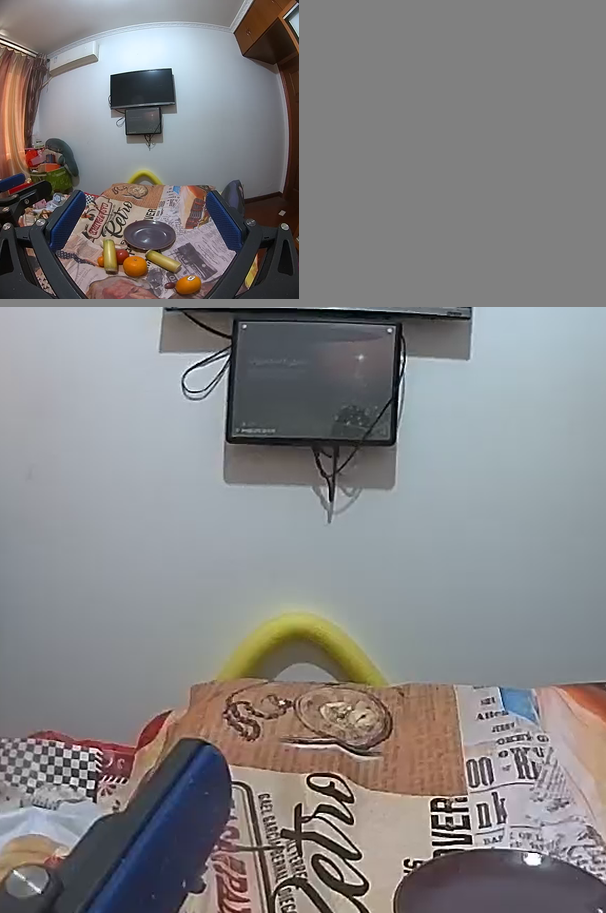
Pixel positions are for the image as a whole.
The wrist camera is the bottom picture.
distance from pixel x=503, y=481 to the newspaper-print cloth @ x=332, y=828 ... 113 cm
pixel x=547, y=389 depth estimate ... 145 cm
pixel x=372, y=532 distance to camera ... 155 cm
